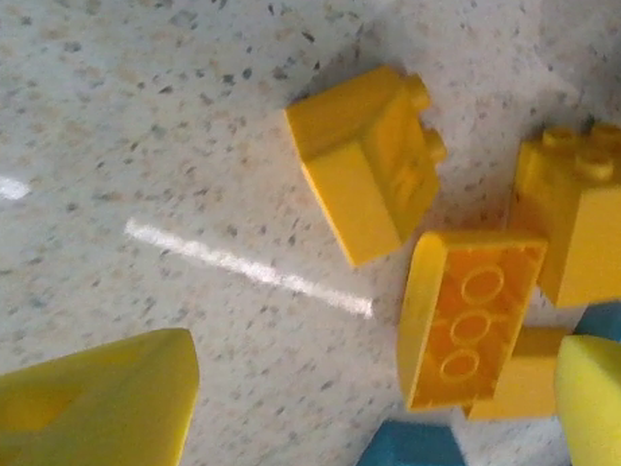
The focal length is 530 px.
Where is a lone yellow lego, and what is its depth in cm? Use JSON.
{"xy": [365, 162], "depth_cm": 10.9}
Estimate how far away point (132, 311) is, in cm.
15.0
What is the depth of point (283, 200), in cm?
14.5
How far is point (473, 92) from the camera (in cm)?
14.4
